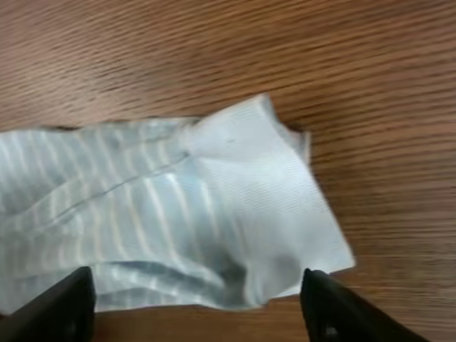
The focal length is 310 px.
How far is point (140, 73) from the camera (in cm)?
13.8
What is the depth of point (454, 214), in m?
0.11
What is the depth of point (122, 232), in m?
0.15
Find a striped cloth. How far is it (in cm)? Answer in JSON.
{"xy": [173, 202], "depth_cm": 13.9}
